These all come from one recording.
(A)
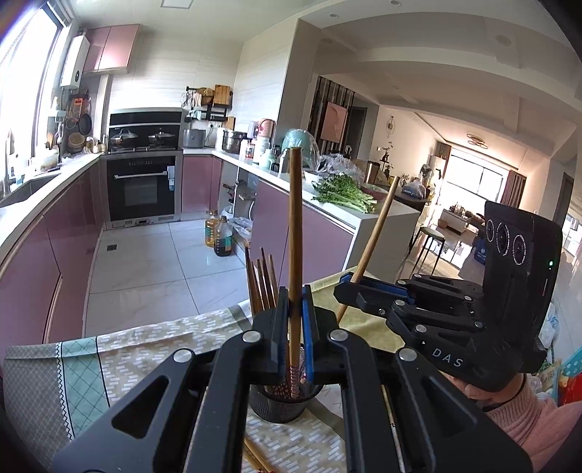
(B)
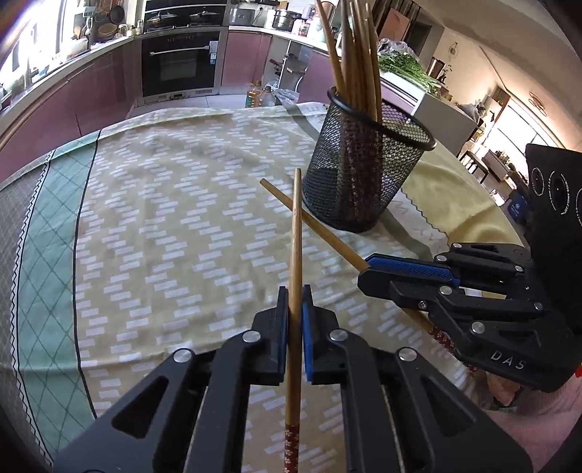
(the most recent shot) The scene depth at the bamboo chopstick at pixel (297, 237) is 0.4 ft.
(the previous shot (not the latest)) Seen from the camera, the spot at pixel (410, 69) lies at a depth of 5.8 ft.
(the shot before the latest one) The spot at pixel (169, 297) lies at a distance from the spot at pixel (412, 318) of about 5.0 ft.
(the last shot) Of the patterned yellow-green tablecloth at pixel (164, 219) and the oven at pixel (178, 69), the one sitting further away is the oven.
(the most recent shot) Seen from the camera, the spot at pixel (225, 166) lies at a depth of 0.7 ft.
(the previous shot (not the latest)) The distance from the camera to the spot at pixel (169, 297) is 4.2 ft.
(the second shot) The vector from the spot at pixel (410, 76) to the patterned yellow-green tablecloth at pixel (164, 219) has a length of 3.1 ft.
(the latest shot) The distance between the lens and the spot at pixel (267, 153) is 0.7 ft.
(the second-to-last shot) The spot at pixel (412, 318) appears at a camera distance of 0.4 ft.
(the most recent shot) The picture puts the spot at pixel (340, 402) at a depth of 0.3 ft.
